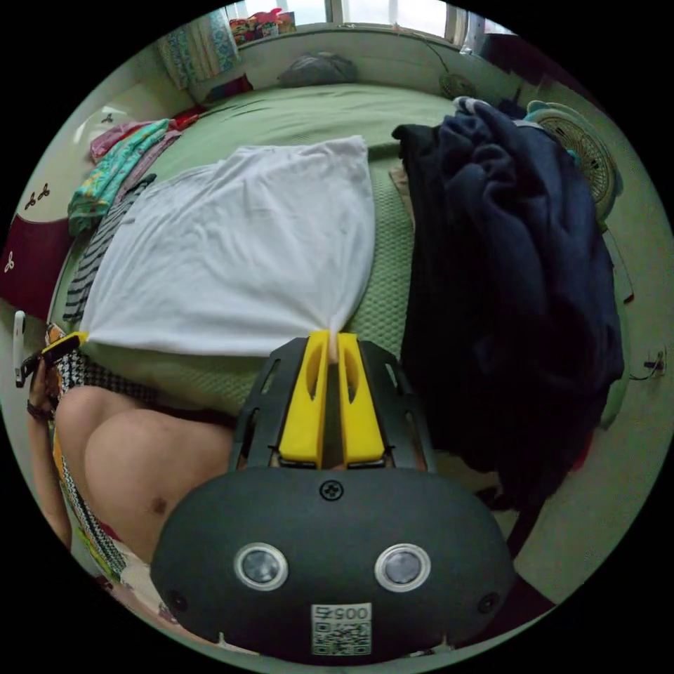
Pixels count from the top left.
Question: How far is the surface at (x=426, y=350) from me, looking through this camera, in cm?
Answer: Maybe 13.8 cm.

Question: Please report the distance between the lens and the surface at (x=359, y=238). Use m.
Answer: The camera is 0.182 m from the surface at (x=359, y=238).

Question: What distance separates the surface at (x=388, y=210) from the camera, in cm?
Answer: 19.6 cm, roughly.

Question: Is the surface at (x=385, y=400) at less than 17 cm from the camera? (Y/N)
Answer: Y

